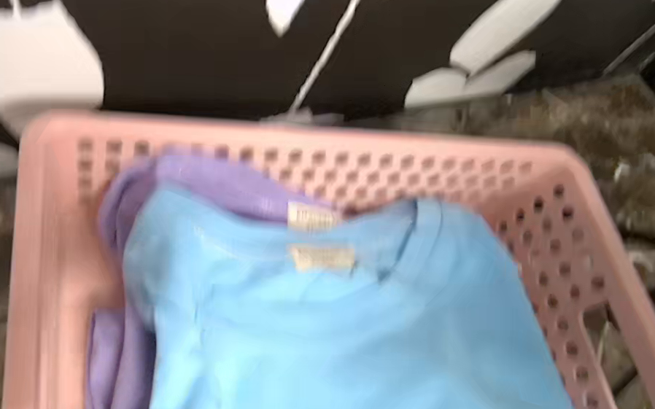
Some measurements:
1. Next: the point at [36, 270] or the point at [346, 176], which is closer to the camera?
The point at [36, 270]
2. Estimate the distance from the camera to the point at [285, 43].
~13.1 inches
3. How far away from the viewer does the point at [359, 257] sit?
~11.4 inches
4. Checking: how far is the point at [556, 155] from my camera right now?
~13.9 inches
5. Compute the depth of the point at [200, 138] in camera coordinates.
~10.2 inches
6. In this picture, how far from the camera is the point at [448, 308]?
~11.6 inches
